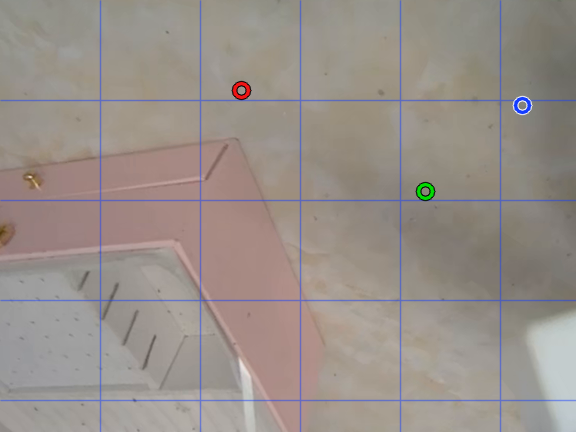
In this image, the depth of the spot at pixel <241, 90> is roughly 0.259 meters.
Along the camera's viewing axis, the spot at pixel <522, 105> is 0.222 meters out.
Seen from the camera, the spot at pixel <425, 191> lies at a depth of 0.264 meters.
